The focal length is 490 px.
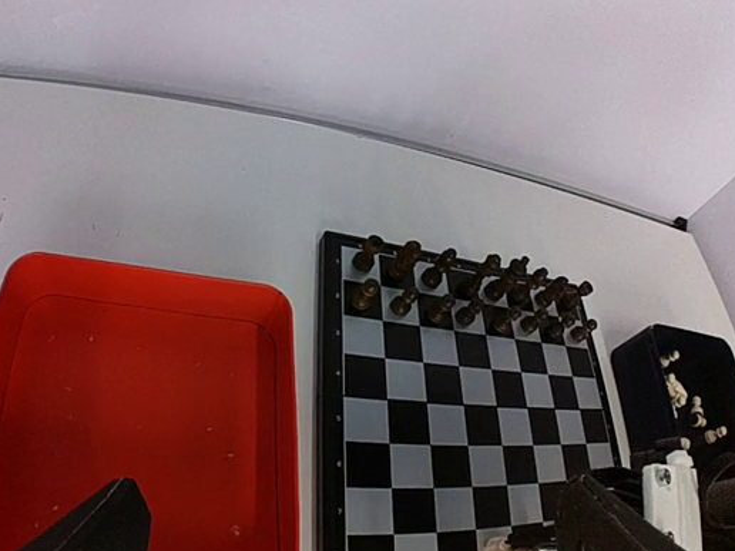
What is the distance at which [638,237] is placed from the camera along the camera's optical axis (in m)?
0.637

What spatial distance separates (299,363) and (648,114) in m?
0.552

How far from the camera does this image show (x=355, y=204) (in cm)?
45.1

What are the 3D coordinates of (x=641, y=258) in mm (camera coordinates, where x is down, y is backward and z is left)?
(-22, -607, -384)

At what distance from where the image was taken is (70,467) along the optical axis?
0.243 m

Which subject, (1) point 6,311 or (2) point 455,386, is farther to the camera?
(2) point 455,386

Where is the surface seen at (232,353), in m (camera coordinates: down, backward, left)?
(0.055, -0.326, 0.093)

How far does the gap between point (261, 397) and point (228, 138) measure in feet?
0.835

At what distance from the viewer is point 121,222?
349mm

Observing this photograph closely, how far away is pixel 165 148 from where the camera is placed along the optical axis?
405mm

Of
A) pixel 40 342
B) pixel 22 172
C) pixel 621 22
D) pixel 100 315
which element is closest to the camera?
pixel 40 342

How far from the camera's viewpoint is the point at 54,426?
25.1cm

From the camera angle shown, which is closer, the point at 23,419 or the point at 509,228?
the point at 23,419

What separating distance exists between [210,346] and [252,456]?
0.082 meters

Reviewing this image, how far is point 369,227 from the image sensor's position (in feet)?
1.451

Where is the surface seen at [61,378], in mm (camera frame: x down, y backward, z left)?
(68, -268, 198)

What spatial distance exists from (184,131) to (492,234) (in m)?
0.329

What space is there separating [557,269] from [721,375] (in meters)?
0.260

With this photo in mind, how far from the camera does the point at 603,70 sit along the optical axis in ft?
1.624

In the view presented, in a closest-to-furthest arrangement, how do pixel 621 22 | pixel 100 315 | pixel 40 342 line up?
1. pixel 40 342
2. pixel 100 315
3. pixel 621 22

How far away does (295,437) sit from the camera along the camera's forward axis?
25.7 cm

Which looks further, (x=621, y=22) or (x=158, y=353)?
(x=621, y=22)

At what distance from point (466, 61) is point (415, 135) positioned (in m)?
0.116
